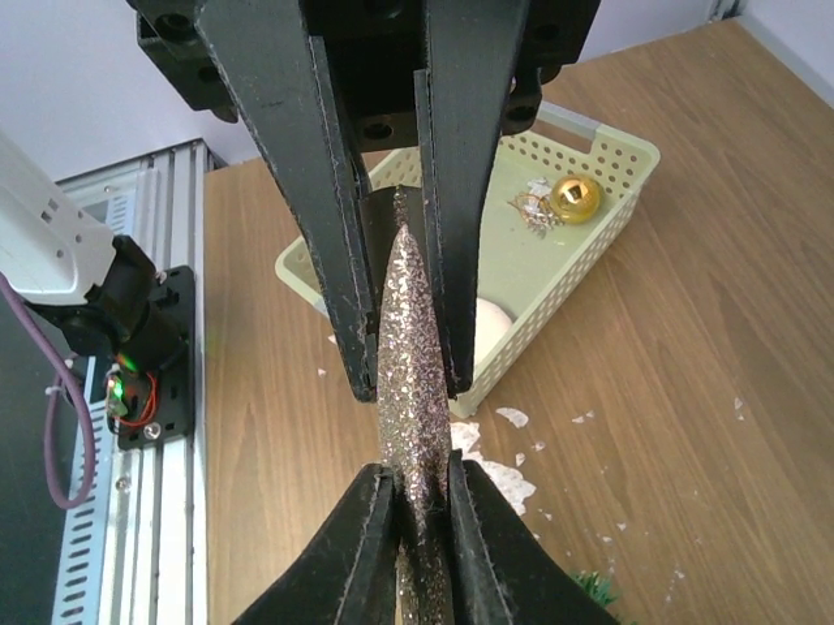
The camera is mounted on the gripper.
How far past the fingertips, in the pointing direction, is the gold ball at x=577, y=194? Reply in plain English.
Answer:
In the gripper's forward direction, the gap from the tips to the gold ball at x=577, y=194 measures 41.2 centimetres.
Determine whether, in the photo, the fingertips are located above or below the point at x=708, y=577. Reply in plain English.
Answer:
In the photo, the fingertips are above the point at x=708, y=577.
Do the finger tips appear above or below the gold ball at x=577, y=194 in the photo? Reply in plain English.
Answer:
The finger tips appear below the gold ball at x=577, y=194 in the photo.
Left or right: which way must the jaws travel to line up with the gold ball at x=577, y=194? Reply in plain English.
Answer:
The lateral correction needed for the gold ball at x=577, y=194 is to the right.
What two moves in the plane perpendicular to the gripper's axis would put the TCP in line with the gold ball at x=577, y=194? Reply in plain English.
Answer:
The alignment correction needed for the gold ball at x=577, y=194 in the gripper's frame is 15.0 centimetres right and 4.0 centimetres down.
